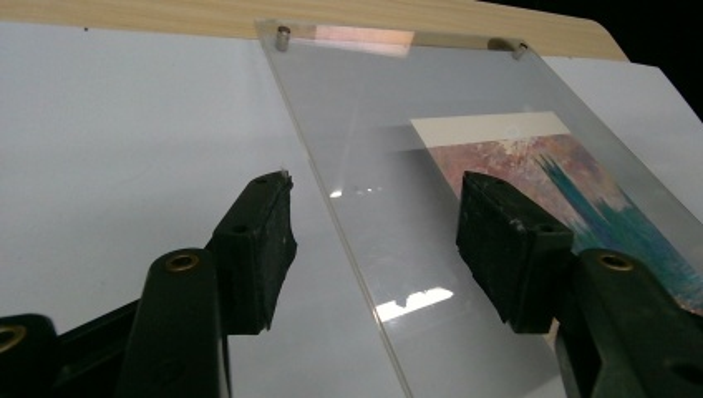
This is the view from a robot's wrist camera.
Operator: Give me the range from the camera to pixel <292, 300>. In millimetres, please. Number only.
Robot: 165
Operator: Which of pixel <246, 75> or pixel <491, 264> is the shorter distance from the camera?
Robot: pixel <491, 264>
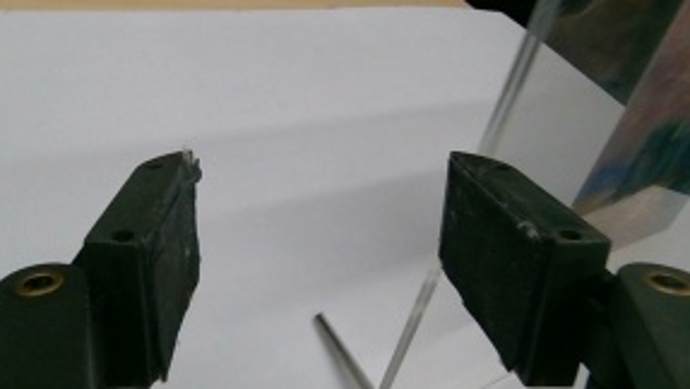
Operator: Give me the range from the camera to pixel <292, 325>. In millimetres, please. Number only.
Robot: 277
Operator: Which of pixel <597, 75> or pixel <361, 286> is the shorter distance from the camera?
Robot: pixel <597, 75>
